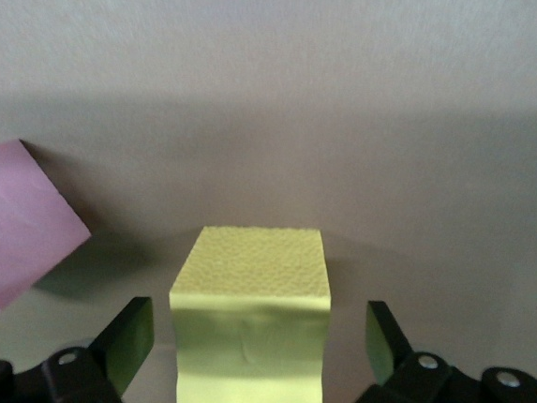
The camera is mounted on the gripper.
Is 'go right' good advice for getting the gripper to the pink block located at 22,225, judging by the camera view?
no
Tap the yellow block located at 251,313 on its side farthest from the pink block located at 22,225. Does it scoot right or left as the camera sees it?
left
To drag a selection box from the center of the pink block located at 22,225 to the center of the yellow block located at 251,313 in top-origin pixel coordinates, would the y displacement be positive or negative?
positive
